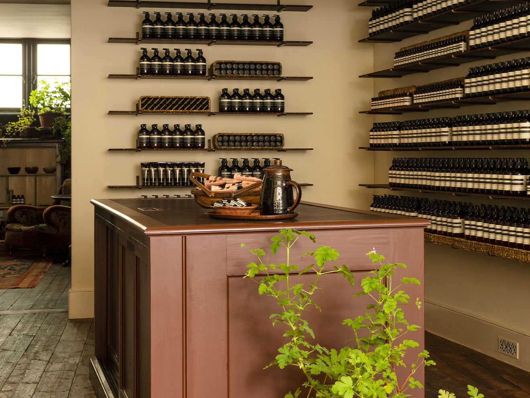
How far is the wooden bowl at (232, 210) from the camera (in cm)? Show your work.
Opposite edges: (213, 211), (258, 210)
Actual span ≈ 17.6 cm
Span in the image = √((258 - 213)² + (211 - 210)²) = 45 px
Focal length ≈ 860 px
Depth = focal length × actual span / span in the image = 860 × 17.6 / 45 = 336.4 cm
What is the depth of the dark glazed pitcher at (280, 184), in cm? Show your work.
Opposite edges: (277, 161), (277, 214)
Actual span ≈ 20.9 cm
Span in the image = 214 - 161 = 53 px
Depth = focal length × actual span / span in the image = 860 × 20.9 / 53 = 339.1 cm
